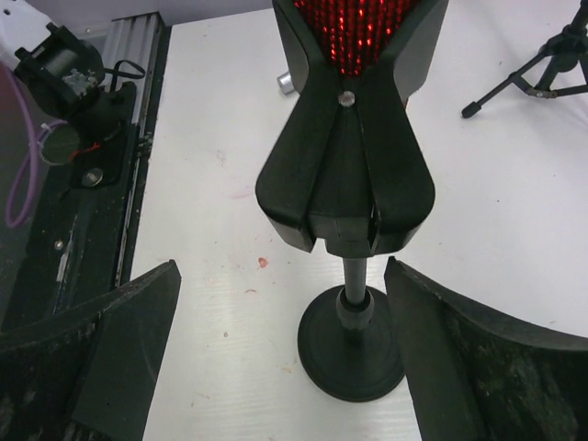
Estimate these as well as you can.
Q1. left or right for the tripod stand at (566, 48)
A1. For the tripod stand at (566, 48), it's right.

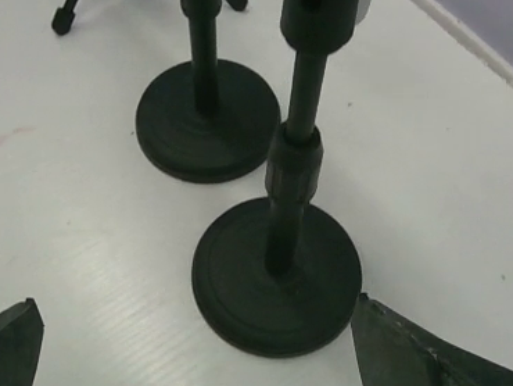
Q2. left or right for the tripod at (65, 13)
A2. For the tripod at (65, 13), it's left.

